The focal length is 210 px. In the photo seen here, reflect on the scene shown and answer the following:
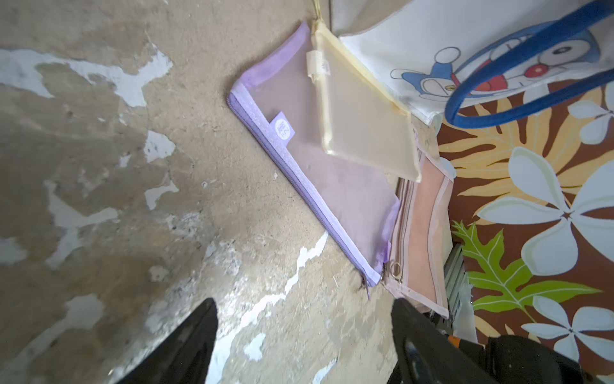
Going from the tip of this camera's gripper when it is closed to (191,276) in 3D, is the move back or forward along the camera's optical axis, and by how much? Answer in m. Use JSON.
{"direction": "forward", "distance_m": 0.021}

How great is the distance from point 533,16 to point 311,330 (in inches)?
12.08

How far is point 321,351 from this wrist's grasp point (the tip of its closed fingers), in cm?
11.5

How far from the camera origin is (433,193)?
350mm

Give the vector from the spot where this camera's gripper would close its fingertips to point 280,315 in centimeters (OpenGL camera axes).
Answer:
(-1.8, -3.4, -5.9)

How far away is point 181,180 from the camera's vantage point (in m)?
0.12

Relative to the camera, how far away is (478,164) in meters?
0.50

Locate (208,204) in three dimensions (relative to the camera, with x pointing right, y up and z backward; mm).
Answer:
(-57, -8, -126)

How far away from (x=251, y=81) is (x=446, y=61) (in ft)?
0.72

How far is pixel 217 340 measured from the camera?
0.405 feet

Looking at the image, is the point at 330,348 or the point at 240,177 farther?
the point at 330,348

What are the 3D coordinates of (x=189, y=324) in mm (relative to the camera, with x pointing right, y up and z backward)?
(-41, -45, -76)

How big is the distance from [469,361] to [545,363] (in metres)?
0.34

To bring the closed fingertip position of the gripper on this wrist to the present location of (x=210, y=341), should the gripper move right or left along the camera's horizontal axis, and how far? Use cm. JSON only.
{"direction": "left", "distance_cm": 3.9}

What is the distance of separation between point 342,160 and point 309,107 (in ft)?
0.20

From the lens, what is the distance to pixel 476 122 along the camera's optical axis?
29.3 centimetres

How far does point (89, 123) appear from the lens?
0.09 meters

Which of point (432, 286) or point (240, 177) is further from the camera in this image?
point (432, 286)

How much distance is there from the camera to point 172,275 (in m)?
0.11

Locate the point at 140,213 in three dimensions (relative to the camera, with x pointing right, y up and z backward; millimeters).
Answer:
(-79, -11, -103)

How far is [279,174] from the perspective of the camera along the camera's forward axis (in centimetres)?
16.4

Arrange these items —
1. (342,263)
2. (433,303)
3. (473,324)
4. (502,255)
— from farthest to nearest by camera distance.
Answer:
1. (473,324)
2. (502,255)
3. (433,303)
4. (342,263)

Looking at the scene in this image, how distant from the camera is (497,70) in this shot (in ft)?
0.65

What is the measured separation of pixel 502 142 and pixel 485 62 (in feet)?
1.10

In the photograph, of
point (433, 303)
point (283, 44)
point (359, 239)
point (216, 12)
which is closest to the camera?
point (216, 12)

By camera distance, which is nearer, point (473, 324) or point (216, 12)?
point (216, 12)

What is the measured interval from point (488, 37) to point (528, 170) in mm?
385
